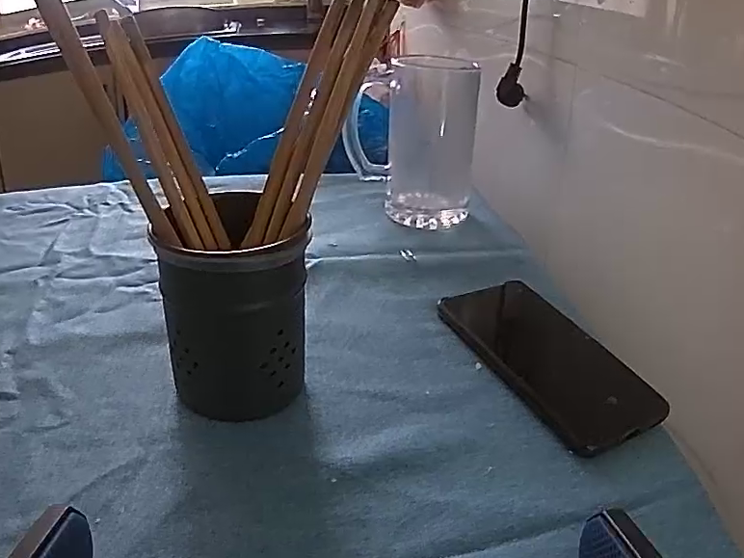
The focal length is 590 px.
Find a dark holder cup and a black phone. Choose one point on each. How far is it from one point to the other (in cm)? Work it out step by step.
Dark holder cup: pixel (230, 305), depth ≈ 27.0 cm
Black phone: pixel (584, 393), depth ≈ 32.1 cm
Offset in the image plane ≈ 19.8 cm
Depth offset = 32.1 − 27.0 = 5.1 cm
Total distance = √(offset in the image plane² + depth offset²) = √(19.8² + 5.1²) = 20.4 cm
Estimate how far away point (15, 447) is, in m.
0.282
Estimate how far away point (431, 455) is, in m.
0.292
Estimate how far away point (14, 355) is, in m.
0.347
